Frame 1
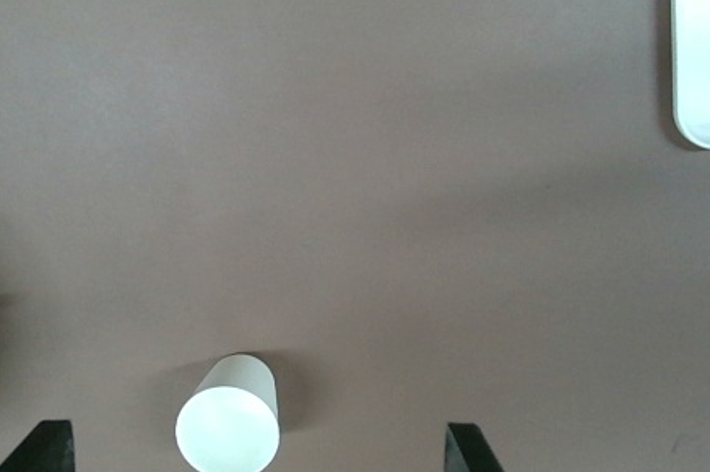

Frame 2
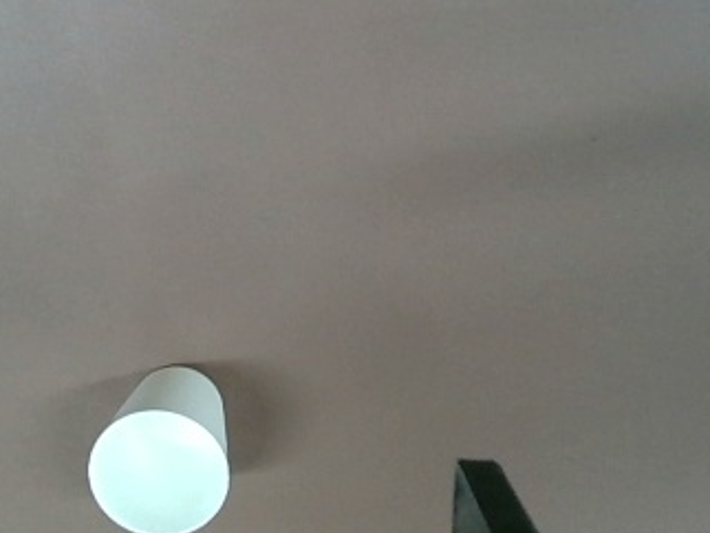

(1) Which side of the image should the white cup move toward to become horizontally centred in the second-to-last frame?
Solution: right
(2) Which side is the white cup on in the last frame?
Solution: left
